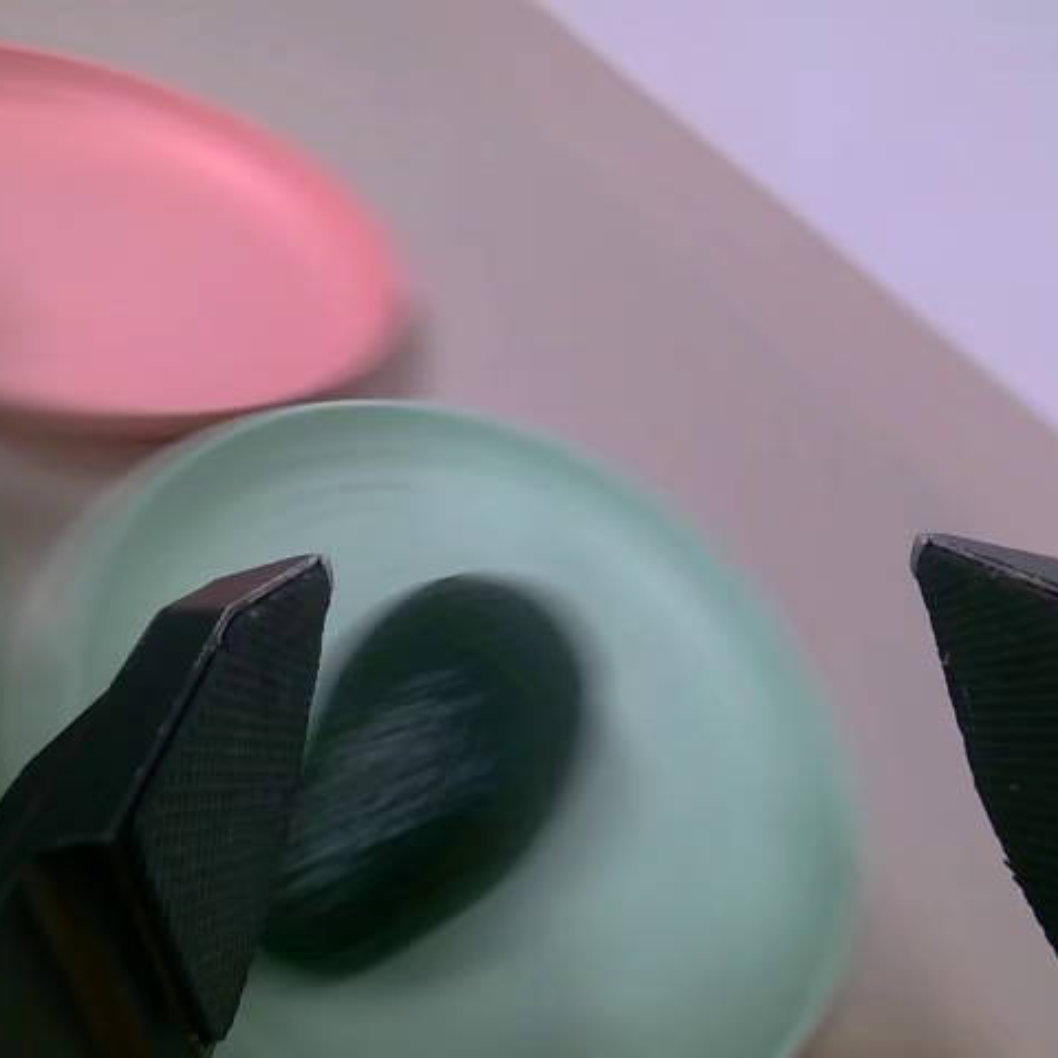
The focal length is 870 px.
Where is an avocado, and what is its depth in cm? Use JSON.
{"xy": [415, 765], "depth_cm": 15.7}
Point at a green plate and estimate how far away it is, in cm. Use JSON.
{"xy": [728, 774], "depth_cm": 23.1}
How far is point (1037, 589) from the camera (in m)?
0.079
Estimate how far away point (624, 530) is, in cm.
27.7
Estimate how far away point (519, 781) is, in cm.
16.5
